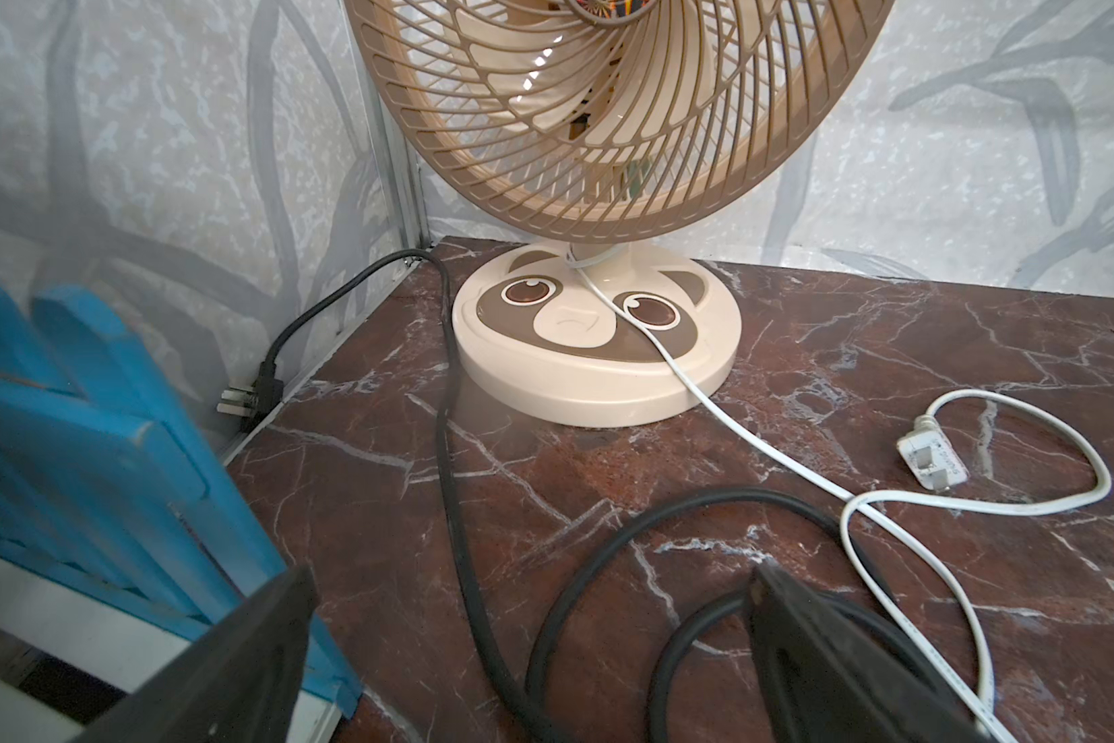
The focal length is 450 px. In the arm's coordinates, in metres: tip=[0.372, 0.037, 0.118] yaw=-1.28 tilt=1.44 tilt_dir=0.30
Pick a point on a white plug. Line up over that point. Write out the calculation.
White plug: at (924, 446)
Going straight down, the gripper lands: below the image
Gap right in the image ≈ 0.201 m
Gap up in the image ≈ 0.113 m
Image right, in the arm's axes = (cos(yaw), sin(yaw)) = (cos(-1.28), sin(-1.28)) = (0.287, -0.958)
Image up, in the arm's axes = (-sin(yaw), cos(yaw)) = (0.958, 0.287)
Move = gap right * image right + gap up * image up = 0.201 * (0.287, -0.958) + 0.113 * (0.958, 0.287) = (0.166, -0.160) m
Target = tip + move = (0.372, 0.037) + (0.166, -0.160) = (0.538, -0.123) m
Length of the move = sqrt(0.166^2 + (-0.160)^2) = 0.231 m
Lined up to begin with (within 0.02 m)? 0.231 >= 0.02, so no
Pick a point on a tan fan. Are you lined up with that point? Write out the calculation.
Tan fan: at (605, 78)
Going straight down, the gripper lands: below the image
Gap right in the image ≈ 0.037 m
Gap up in the image ≈ 0.179 m
Image right, in the arm's axes = (cos(yaw), sin(yaw)) = (cos(-1.28), sin(-1.28)) = (0.287, -0.958)
Image up, in the arm's axes = (-sin(yaw), cos(yaw)) = (0.958, 0.287)
Move = gap right * image right + gap up * image up = 0.037 * (0.287, -0.958) + 0.179 * (0.958, 0.287) = (0.182, 0.016) m
Target = tip + move = (0.372, 0.037) + (0.182, 0.016) = (0.554, 0.053) m
Length of the move = sqrt(0.182^2 + 0.016^2) = 0.183 m
Lined up (within 0.02 m)? 0.183 >= 0.02, so no
